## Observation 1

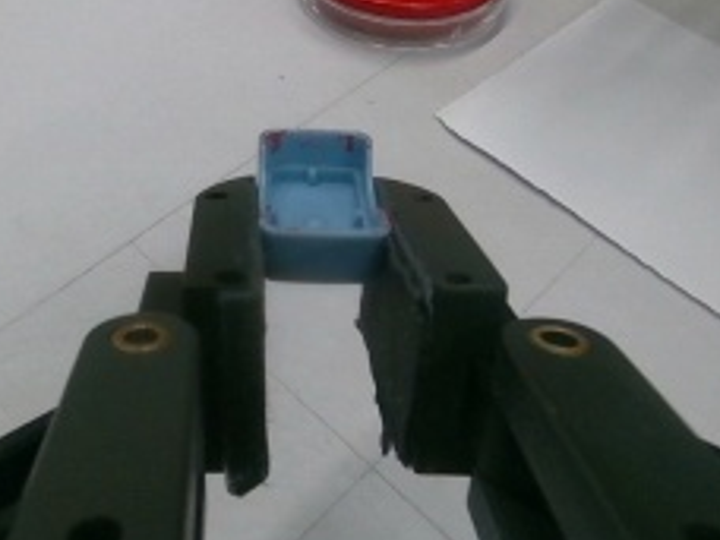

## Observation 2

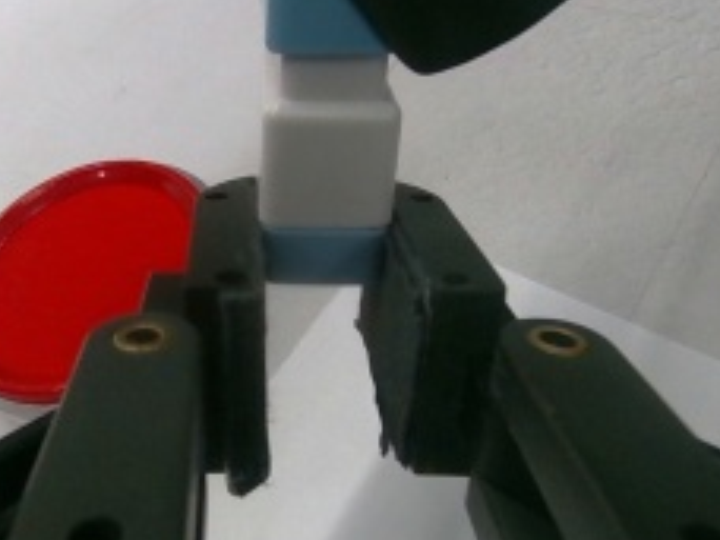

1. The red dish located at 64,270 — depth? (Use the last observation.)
6.9 in.
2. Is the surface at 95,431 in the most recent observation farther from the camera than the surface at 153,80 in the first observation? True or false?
False.
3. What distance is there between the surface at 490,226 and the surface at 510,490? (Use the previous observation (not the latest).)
5.2 in.
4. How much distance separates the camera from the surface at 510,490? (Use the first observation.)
3.3 in.
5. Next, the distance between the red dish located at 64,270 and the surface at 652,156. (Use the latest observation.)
6.0 in.
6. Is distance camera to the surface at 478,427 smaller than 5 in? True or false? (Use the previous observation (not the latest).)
True.
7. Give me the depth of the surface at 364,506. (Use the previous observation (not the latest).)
6.1 in.
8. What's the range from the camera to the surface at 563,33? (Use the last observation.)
8.5 in.
